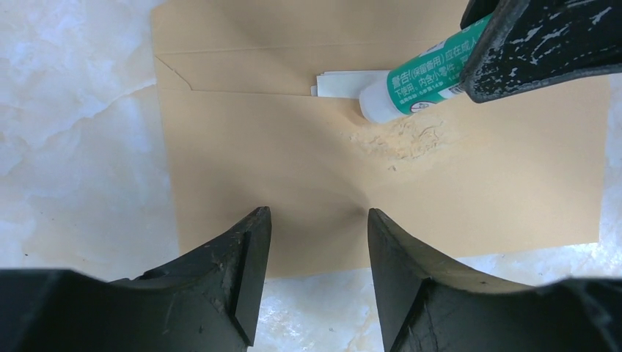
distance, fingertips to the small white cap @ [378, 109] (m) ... 0.056
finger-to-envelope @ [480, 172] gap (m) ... 0.088
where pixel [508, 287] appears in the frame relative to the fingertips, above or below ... below
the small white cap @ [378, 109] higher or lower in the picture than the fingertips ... higher
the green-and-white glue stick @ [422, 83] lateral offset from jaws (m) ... right: 0.038
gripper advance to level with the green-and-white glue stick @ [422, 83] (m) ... 0.016
